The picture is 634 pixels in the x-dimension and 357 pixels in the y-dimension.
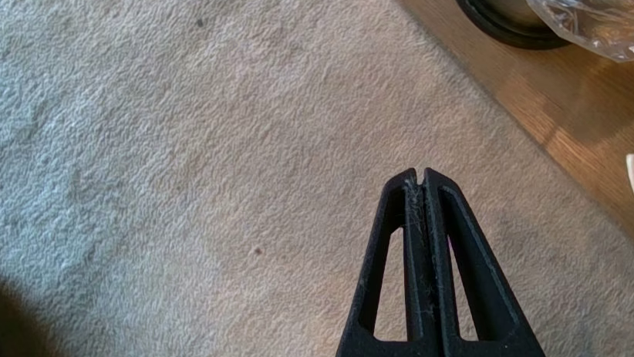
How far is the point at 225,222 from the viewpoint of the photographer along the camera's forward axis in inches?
24.69

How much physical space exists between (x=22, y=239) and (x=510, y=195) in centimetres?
60.0

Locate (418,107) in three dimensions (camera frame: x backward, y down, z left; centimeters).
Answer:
(-60.5, -8.4, -12.4)

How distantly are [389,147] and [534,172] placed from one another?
180 millimetres

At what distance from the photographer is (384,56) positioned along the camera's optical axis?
2.003 ft

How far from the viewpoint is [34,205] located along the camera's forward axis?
2.144 ft

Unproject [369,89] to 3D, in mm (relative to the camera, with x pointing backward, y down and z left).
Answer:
(-612, -106, -65)

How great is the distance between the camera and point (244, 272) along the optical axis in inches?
24.57

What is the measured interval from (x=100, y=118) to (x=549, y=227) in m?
0.561

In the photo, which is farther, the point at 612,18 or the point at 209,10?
the point at 209,10

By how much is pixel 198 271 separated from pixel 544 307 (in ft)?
1.406

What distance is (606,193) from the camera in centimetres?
58.1

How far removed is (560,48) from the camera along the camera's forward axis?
1.925 ft

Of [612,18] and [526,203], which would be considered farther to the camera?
[526,203]

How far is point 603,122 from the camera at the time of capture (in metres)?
0.582

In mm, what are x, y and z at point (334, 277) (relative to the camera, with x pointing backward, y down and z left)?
(-613, 123, -23)

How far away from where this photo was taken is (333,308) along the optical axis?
0.613 m

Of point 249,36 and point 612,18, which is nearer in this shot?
point 612,18

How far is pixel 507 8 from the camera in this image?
0.555 m

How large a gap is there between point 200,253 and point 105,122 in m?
0.195

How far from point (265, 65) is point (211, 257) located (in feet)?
0.792
